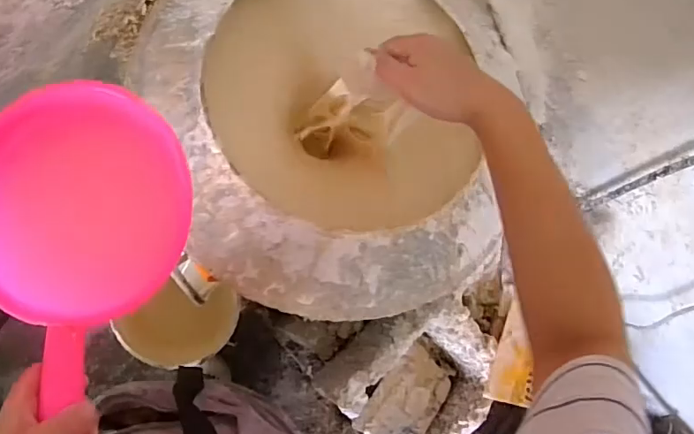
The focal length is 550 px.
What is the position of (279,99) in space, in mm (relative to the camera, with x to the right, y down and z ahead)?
(-93, -166, 752)

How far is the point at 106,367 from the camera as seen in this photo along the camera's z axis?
1199 mm

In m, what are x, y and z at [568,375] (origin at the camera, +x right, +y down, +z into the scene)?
(0.145, 0.099, 0.322)

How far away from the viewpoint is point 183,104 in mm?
557

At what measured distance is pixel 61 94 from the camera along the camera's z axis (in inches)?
14.00

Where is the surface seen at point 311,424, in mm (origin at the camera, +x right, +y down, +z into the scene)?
(-83, 527, 1319)

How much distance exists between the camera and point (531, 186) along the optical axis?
362 millimetres

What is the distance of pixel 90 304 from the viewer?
348 millimetres

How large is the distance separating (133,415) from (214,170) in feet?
0.92

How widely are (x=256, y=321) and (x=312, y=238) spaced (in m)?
0.82

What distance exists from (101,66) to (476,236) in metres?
0.54

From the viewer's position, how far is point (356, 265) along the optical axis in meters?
0.59

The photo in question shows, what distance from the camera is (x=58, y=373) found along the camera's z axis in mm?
325

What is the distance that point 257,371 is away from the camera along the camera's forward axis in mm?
1331

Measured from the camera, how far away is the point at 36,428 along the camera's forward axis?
0.28 meters
